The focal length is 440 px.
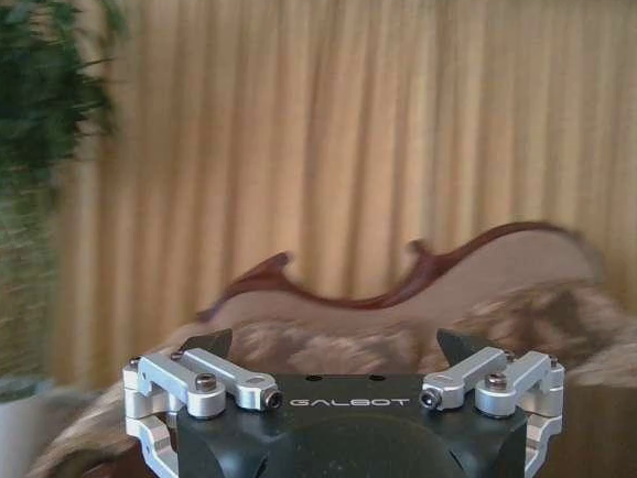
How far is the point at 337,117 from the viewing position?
2.32 m

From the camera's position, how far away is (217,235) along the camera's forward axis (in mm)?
2291

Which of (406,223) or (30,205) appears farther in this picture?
(406,223)

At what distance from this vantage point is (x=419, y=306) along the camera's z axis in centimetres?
178.4

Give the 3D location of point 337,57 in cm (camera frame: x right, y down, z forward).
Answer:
(10.3, -96.8, 230.6)

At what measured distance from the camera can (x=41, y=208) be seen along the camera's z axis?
167.5cm

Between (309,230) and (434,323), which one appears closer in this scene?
(434,323)

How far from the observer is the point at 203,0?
224.1 cm

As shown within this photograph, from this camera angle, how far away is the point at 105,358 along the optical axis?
2267 millimetres

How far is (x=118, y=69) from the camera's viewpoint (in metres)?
2.22

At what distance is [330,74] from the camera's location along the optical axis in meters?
2.31

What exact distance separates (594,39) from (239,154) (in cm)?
206.2

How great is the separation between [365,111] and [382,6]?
0.57 m

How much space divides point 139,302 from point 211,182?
73.3cm

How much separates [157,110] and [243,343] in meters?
1.41

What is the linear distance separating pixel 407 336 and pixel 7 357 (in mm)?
1483

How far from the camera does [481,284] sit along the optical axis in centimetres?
176.5

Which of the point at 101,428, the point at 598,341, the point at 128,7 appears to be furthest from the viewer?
the point at 128,7

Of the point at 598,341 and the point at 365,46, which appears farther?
the point at 365,46

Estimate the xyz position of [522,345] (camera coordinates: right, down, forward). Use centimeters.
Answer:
(72.0, 37.4, 153.3)

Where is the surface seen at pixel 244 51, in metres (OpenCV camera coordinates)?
(-0.391, -0.990, 2.269)

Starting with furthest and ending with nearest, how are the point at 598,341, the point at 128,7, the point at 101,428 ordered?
the point at 128,7, the point at 598,341, the point at 101,428

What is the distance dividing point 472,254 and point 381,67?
113.7 centimetres
